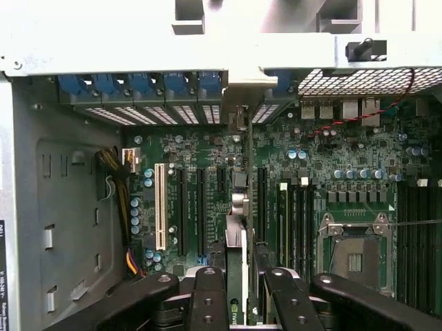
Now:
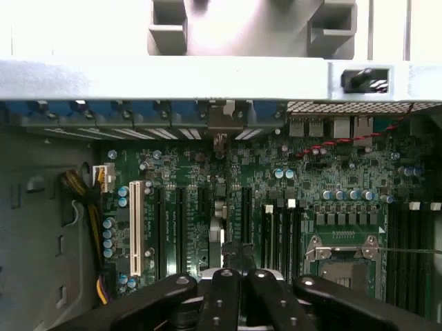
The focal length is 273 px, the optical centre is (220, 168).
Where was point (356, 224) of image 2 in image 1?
[366, 202]
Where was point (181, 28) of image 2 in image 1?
[200, 22]
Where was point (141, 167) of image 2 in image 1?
[165, 150]
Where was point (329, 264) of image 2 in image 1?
[341, 240]
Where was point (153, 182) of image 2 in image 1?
[176, 164]
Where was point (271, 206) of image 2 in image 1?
[285, 184]
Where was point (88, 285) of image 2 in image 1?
[118, 257]
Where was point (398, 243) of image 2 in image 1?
[408, 219]
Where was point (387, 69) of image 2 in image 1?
[385, 41]
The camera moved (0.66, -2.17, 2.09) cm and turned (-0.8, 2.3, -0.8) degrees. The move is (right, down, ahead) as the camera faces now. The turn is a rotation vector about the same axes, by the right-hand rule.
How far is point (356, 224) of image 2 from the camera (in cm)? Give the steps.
Match in image 1: (366, 202)
Lens distortion: small
Without the rotation = (366, 202) rotated by (0.8, -2.3, 0.8) degrees = (352, 199)
Parallax in y = 199 - 224 = -25 px
Pixels from centre = 199 - 168 = 31 px
Depth = (focal length * move down - pixels from centre * move ahead) / parallax = (273 * (-2.17) - 31 * 2.09) / (-25) = (-592.41 - 64.79) / (-25) = -657.2 / (-25) = 26.3 cm
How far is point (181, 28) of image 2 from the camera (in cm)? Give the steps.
Match in image 1: (200, 22)
Lens distortion: small
Without the rotation = (200, 22) rotated by (0.8, -2.3, 0.8) degrees = (191, 16)
Parallax in y = 16 - 28 = -12 px
Pixels from centre = 16 - 168 = -152 px
Depth = (focal length * move down - pixels from centre * move ahead) / parallax = (273 * (-2.17) - (-152) * 2.09) / (-12) = (-592.41 - (-317.68)) / (-12) = -274.73 / (-12) = 22.9 cm
